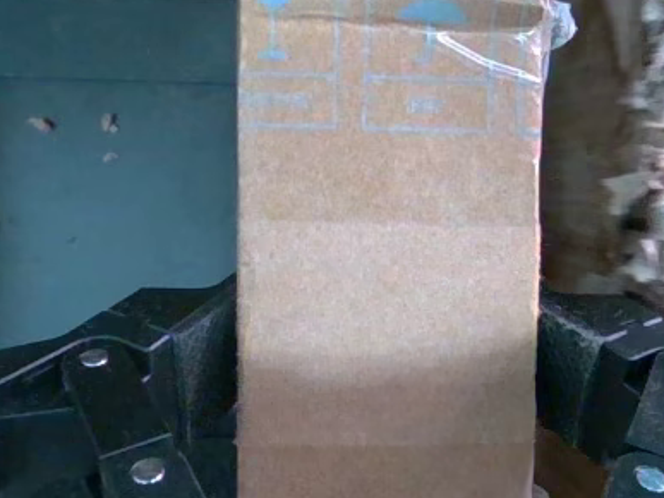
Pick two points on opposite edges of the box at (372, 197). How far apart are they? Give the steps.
Real size ≈ 5.0 cm
Opposite edges: (240, 197), (535, 197)
Apparent size = 535 − 240 = 295 px
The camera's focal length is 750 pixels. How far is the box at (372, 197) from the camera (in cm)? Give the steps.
Distance = focal length × real size ÷ apparent size = 750 × 5.0 ÷ 295 = 12.7 cm
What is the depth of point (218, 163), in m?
0.368
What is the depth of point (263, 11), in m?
0.122
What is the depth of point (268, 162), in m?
0.124
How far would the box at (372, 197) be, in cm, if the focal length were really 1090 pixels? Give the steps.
Distance = focal length × real size ÷ apparent size = 1090 × 5.0 ÷ 295 = 18.5 cm
